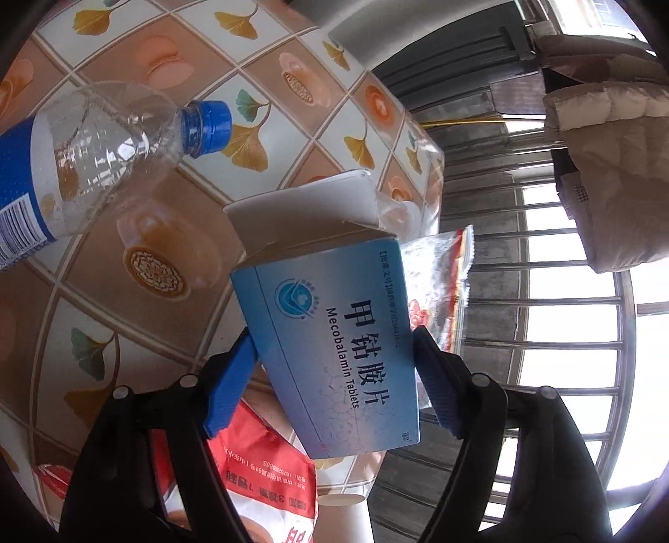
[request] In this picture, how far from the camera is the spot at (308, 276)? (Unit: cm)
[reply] 9.5 cm
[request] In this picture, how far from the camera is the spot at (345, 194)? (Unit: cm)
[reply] 11.6 cm
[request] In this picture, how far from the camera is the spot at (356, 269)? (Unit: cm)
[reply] 9.4 cm
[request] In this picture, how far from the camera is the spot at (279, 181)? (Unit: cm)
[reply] 18.2 cm
